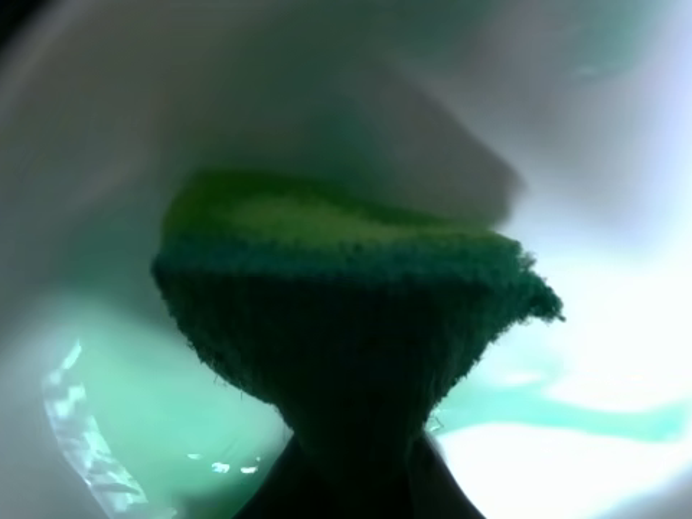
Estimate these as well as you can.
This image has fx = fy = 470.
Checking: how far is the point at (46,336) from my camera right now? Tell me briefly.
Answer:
8 cm or so.
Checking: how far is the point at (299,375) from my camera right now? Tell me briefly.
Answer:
7 cm or so.
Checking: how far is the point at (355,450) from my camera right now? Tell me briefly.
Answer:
7 cm or so.
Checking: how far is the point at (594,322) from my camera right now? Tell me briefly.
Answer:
10 cm or so.
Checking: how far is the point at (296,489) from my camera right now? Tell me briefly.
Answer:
7 cm or so.
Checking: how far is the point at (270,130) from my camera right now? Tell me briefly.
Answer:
7 cm or so.
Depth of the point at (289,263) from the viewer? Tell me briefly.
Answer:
That's 7 cm.
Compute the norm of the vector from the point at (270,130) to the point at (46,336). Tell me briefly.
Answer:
About 5 cm, straight-line.
